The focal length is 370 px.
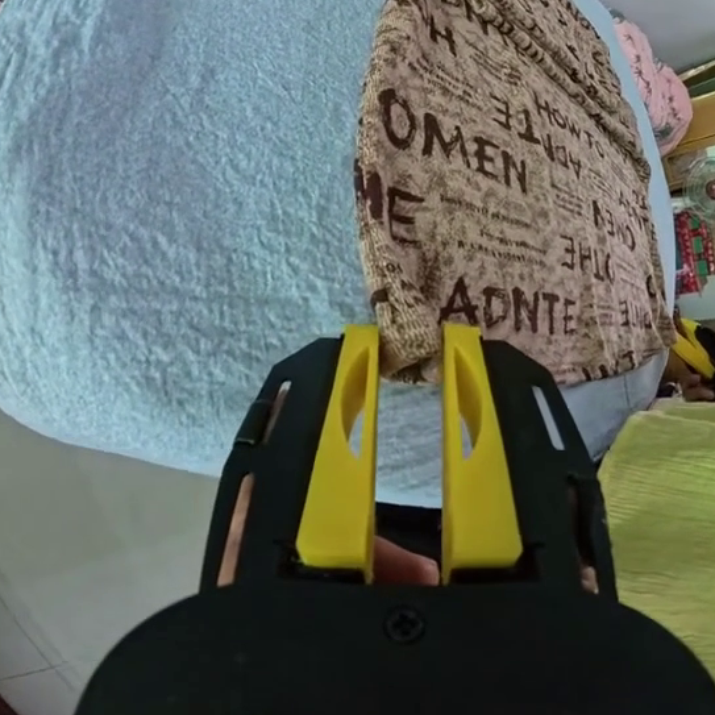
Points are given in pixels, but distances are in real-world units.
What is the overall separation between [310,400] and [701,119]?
377.1cm

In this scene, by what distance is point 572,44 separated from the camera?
42.0 cm

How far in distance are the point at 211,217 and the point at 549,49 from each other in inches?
20.56

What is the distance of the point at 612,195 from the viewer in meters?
0.49

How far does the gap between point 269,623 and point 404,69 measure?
330 millimetres

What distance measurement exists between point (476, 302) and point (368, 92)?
0.18 meters

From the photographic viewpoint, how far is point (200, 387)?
0.18 metres

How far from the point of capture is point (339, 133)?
224 mm

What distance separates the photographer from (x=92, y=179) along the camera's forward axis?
141mm

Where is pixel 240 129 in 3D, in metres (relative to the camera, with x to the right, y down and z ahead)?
(-0.071, -0.130, 0.189)

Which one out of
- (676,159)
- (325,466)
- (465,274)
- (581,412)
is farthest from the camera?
(676,159)

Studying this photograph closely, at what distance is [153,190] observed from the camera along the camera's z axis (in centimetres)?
16.2

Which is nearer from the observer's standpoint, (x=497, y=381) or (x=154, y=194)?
(x=497, y=381)

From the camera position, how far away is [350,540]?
0.217 ft

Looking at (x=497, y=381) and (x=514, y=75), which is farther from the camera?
(x=514, y=75)

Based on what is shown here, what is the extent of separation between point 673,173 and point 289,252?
365.4 centimetres

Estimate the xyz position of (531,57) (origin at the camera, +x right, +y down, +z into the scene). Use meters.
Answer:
(0.220, -0.399, 0.361)

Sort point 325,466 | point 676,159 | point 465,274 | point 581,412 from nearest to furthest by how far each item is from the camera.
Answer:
1. point 325,466
2. point 465,274
3. point 581,412
4. point 676,159

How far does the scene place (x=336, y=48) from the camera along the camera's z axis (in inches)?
8.72

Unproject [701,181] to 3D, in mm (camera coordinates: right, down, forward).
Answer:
(2538, -1308, 1824)

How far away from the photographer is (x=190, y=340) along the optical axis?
17.9cm

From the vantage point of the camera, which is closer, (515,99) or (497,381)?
(497,381)

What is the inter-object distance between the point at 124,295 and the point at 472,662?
185mm
